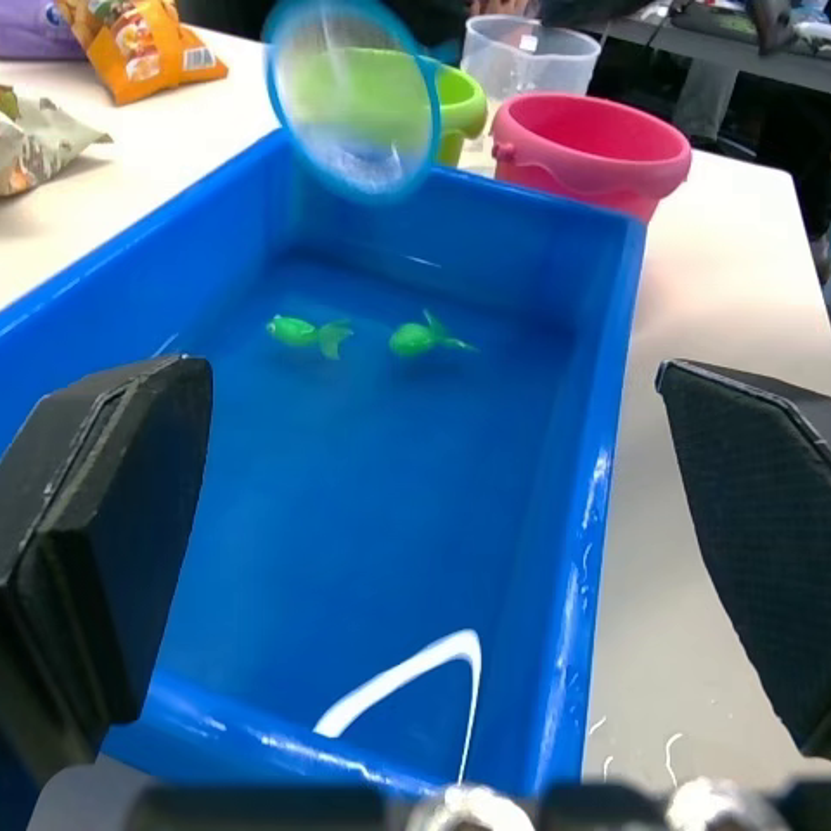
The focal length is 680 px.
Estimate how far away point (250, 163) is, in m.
0.305
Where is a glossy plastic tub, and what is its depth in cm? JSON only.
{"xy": [437, 610], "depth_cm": 21.8}
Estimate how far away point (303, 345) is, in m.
0.320
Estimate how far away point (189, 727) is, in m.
0.119
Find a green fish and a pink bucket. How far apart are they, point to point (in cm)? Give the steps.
Green fish: at (289, 329), depth ≈ 31.7 cm
Pink bucket: at (551, 160), depth ≈ 35.0 cm
Gap across the image ≈ 16.0 cm
Depth gap = 35.0 - 31.7 = 3.3 cm
Distance = √(gap across the image² + depth gap²) = √(16.0² + 3.3²) = 16.3 cm
